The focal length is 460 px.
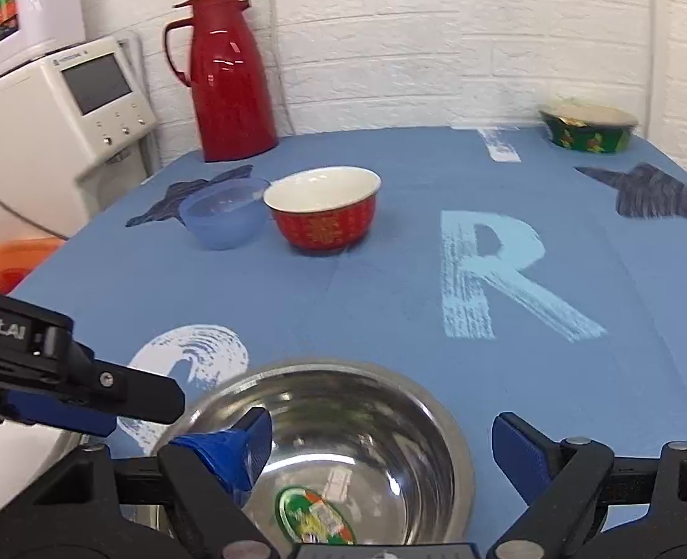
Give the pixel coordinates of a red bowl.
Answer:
(321, 207)

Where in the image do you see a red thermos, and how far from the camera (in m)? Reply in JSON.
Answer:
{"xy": [228, 77], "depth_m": 0.712}

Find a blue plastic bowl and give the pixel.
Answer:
(225, 214)

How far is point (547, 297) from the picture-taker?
330mm

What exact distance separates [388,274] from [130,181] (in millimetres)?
720

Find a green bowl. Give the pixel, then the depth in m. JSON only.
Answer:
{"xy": [586, 129], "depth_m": 0.590}

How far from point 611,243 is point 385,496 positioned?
1.056ft

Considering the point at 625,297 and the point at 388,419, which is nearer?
the point at 388,419

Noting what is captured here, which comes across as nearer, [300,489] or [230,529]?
[230,529]

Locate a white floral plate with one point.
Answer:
(0, 476)

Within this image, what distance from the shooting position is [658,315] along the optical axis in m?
0.291

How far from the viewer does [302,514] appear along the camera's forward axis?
0.211 m

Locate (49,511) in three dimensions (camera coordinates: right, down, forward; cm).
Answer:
(-4.8, 3.6, 5.7)

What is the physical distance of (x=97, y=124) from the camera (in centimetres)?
70.4

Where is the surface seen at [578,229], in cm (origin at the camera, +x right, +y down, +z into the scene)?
(22.8, -5.2, 41.5)

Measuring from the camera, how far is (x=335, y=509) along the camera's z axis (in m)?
0.211

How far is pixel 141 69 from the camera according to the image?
0.821 metres

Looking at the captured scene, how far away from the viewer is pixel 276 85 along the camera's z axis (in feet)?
2.655

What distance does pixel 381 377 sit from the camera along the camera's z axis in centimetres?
22.1

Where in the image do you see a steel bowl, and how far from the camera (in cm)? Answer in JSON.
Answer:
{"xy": [350, 407], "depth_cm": 23.2}

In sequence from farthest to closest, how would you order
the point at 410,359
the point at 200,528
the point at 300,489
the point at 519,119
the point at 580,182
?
the point at 519,119 → the point at 580,182 → the point at 410,359 → the point at 300,489 → the point at 200,528

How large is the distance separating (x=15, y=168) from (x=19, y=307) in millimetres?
851

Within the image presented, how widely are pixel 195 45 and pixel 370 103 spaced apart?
32.8 centimetres
